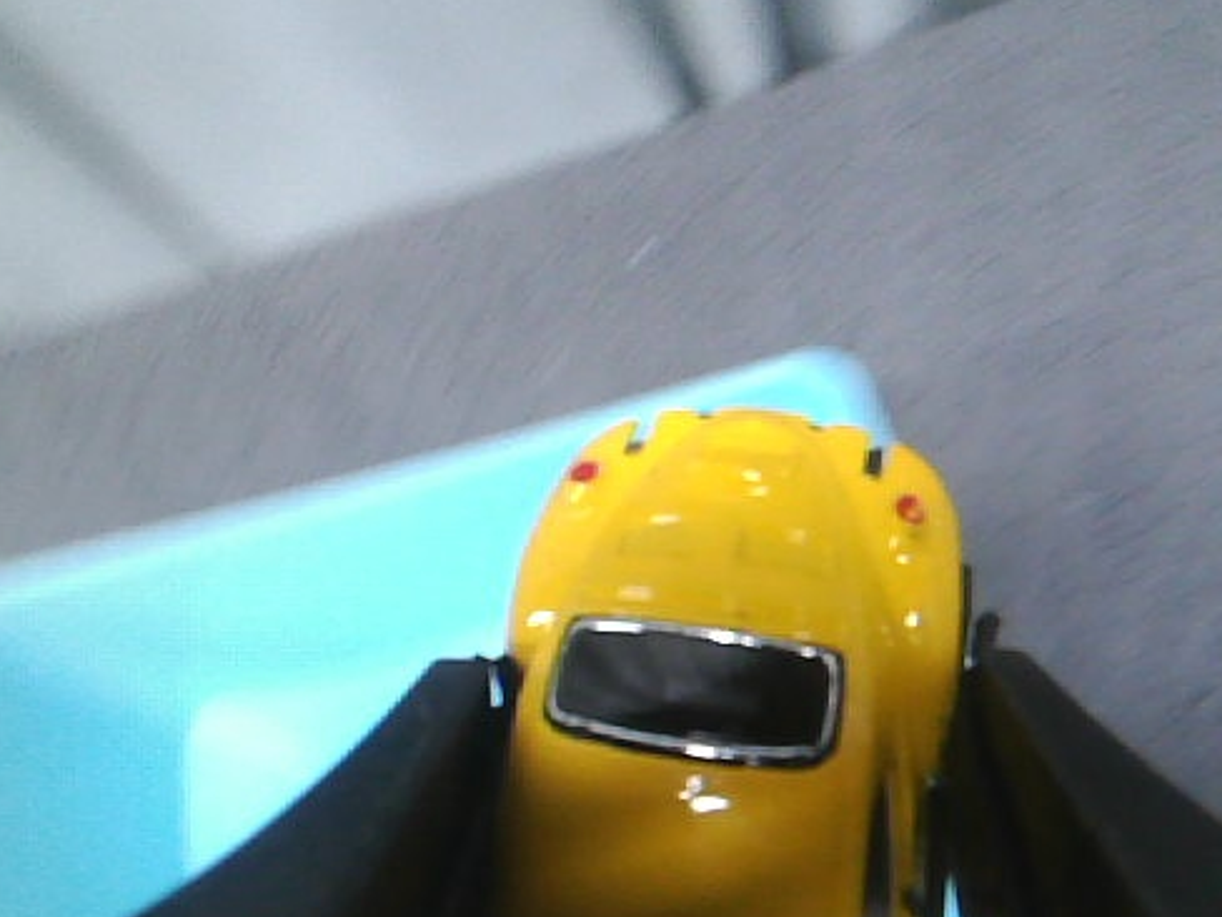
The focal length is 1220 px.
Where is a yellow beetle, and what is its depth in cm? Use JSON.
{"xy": [739, 607], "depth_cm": 11.0}
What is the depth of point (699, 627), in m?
0.109
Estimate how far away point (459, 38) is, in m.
0.416
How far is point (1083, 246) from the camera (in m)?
0.426
